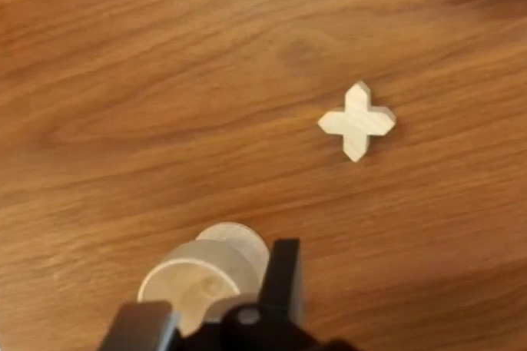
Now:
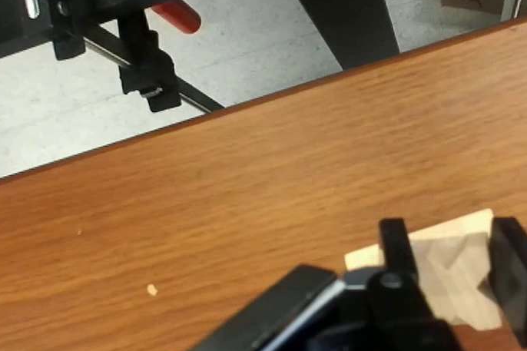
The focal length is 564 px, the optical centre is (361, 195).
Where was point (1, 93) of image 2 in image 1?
out of view
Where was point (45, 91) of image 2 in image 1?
out of view
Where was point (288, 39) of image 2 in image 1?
out of view
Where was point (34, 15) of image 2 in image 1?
out of view
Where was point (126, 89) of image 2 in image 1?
out of view
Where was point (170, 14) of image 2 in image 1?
out of view
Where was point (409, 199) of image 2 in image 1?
out of view
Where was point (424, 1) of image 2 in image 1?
out of view
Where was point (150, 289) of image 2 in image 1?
out of view
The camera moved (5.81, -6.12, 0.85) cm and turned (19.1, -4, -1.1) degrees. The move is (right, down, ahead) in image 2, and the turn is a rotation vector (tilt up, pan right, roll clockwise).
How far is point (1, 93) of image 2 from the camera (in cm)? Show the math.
Same point in image 1: out of view, so can't triangulate
Depth by eye ~ 120.0 cm
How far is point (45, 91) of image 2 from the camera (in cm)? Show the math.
Same point in image 1: out of view, so can't triangulate
Depth by eye ~ 118.6 cm
